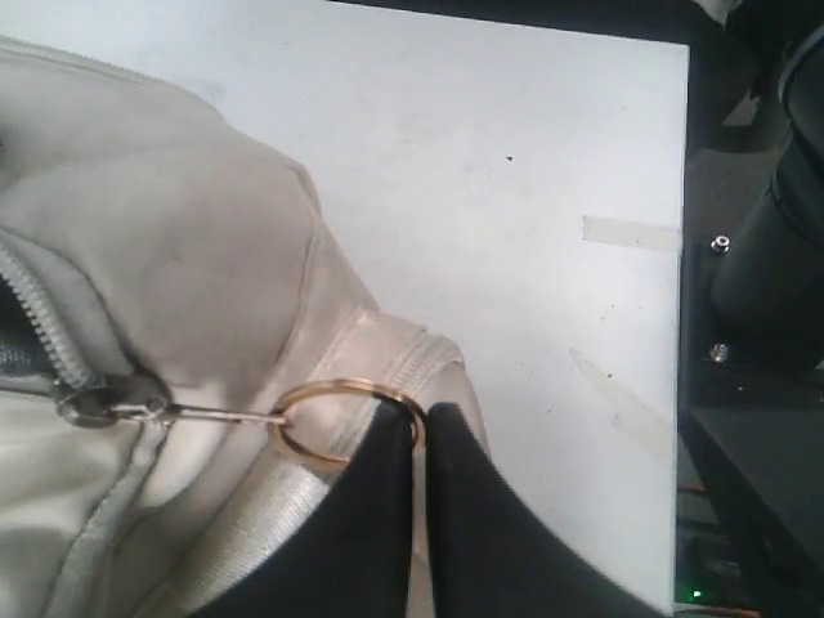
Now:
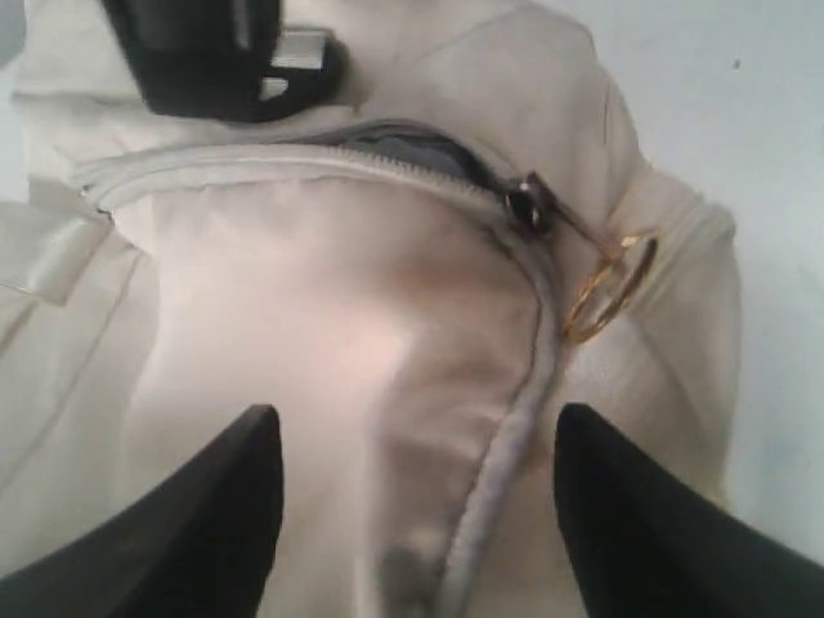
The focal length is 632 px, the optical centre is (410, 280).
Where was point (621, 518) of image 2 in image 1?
on the gripper
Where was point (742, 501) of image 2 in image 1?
hidden
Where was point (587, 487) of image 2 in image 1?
on the gripper
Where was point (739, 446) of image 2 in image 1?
hidden
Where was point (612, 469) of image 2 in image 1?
on the gripper
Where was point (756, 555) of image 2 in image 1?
on the gripper
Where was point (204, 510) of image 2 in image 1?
on the gripper
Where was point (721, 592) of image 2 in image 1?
on the gripper
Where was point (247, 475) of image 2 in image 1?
on the gripper
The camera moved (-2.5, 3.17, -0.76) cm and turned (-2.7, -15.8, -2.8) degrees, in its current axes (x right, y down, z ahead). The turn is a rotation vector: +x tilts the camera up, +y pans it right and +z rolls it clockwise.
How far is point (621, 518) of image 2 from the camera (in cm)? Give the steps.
Match in image 1: it moves with the camera, so can't triangulate
Estimated depth ≈ 8.8 cm
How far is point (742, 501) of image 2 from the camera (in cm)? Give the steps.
Match in image 1: hidden, so can't triangulate
Estimated depth ≈ 25.6 cm
